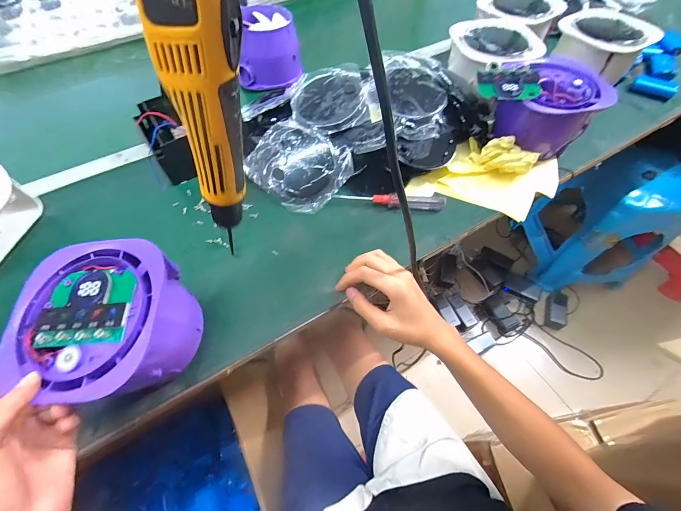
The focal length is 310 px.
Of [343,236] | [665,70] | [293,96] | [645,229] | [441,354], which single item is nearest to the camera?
[441,354]

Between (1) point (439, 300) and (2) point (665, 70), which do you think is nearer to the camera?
(2) point (665, 70)

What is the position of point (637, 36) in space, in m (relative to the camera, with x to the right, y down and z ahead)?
(0.471, -0.347, 0.497)

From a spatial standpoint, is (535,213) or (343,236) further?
(535,213)

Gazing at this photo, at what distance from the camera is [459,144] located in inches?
19.41

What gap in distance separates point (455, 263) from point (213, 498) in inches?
41.81

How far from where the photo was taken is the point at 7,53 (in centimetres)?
66.8

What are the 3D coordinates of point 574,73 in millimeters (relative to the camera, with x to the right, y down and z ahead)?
(341, -265, 457)

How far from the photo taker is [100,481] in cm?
77.5

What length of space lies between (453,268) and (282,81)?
923mm

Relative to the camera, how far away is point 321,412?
573 mm

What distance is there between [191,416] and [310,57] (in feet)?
3.66

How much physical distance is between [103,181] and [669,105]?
3.287 ft

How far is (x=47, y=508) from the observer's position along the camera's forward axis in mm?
235

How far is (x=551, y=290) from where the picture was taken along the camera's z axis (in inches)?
50.19

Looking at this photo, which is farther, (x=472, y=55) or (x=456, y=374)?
(x=472, y=55)

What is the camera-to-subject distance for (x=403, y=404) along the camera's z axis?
549 millimetres

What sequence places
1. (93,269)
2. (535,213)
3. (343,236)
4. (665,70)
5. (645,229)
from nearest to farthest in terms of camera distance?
(93,269)
(343,236)
(665,70)
(645,229)
(535,213)

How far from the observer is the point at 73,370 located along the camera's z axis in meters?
0.25

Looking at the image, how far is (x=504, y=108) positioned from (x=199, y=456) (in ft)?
3.30

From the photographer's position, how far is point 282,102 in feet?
1.64

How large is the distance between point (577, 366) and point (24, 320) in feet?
4.57

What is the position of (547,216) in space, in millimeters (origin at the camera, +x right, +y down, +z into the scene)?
(939, -175, 1420)
